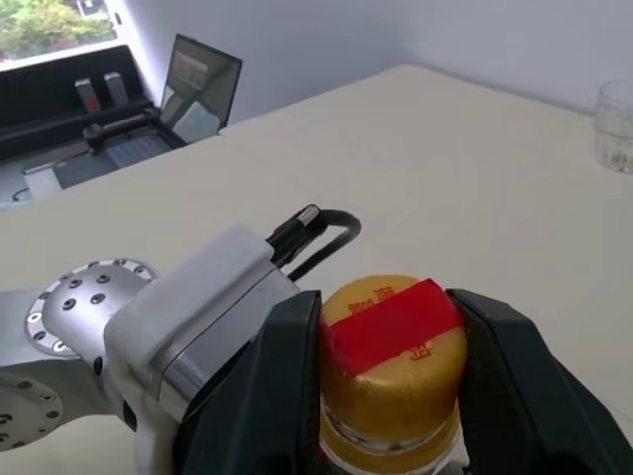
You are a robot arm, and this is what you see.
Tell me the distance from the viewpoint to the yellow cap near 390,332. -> 3.3 in
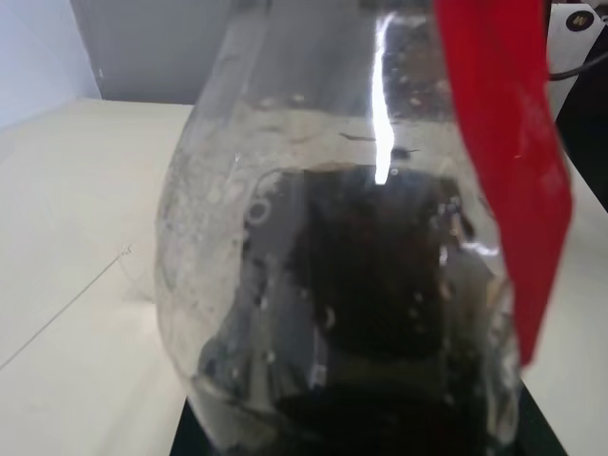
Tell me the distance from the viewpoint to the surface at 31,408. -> 8.8 in
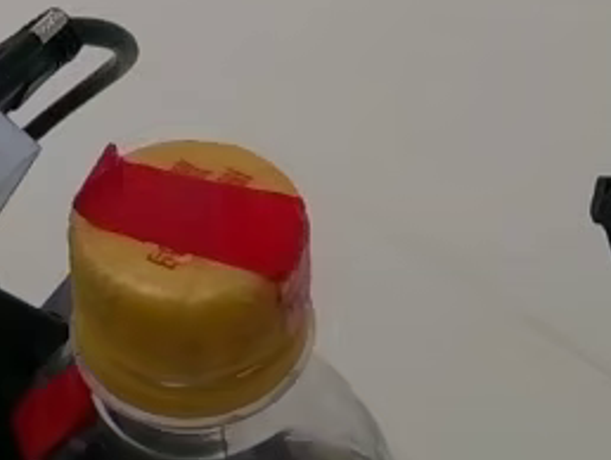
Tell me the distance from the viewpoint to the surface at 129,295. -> 4.0 in
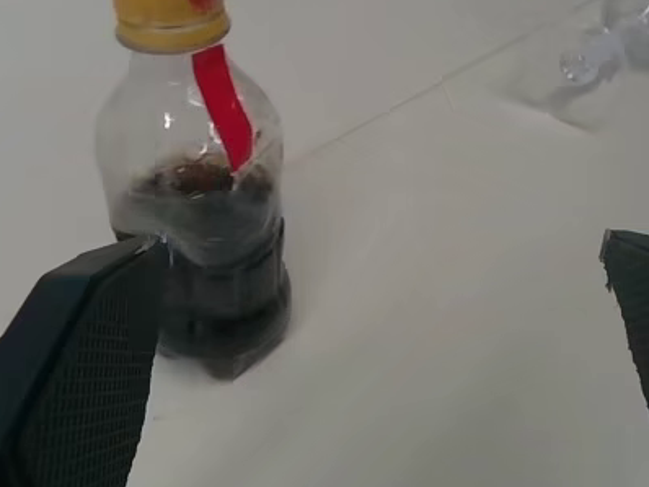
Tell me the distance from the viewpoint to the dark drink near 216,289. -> 9.3 in
